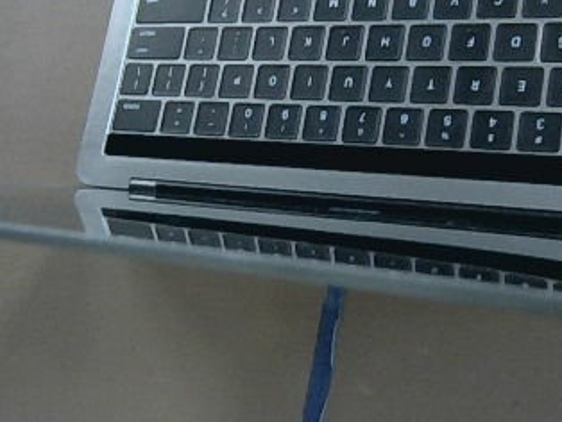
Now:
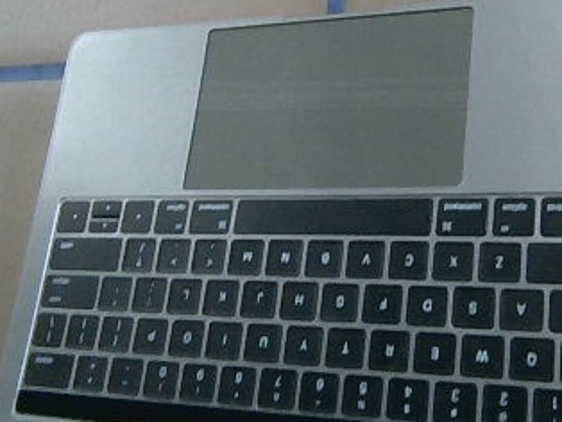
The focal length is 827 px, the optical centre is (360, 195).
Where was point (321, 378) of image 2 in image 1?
[405, 113]
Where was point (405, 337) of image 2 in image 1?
[492, 72]
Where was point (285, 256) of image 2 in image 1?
[372, 1]
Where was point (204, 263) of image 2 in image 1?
[290, 11]
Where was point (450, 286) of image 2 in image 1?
[539, 23]
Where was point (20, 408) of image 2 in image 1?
[109, 150]
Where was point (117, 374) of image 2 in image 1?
[203, 117]
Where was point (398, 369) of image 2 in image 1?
[483, 102]
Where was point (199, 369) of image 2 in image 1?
[284, 109]
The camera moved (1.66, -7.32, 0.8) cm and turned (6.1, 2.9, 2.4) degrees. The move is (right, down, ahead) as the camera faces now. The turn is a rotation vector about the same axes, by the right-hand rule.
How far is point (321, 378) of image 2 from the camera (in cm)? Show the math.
Match in image 1: (405, 113)
Lens distortion: small
Corrected for the turn = (405, 113) rotated by (-6.1, -2.9, -2.4) degrees = (361, 200)
Shift in y = 200 - 378 = -178 px
Pixels from centre = 200 - 195 = 5 px
Depth = (focal length * move down - pixels from centre * move ahead) / shift = (827 * (-7.32) - 5 * 0.8) / (-178) = (-6053.64 - 4) / (-178) = -6057.64 / (-178) = 34.0 cm
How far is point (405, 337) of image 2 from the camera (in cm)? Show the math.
Match in image 1: (492, 72)
Lens distortion: small
Corrected for the turn = (492, 72) rotated by (-6.1, -2.9, -2.4) degrees = (445, 157)
Shift in y = 157 - 337 = -180 px
Pixels from centre = 157 - 195 = -38 px
Depth = (focal length * move down - pixels from centre * move ahead) / shift = (827 * (-7.32) - (-38) * 0.8) / (-180) = (-6053.64 - (-30.4)) / (-180) = -6023.24 / (-180) = 33.5 cm
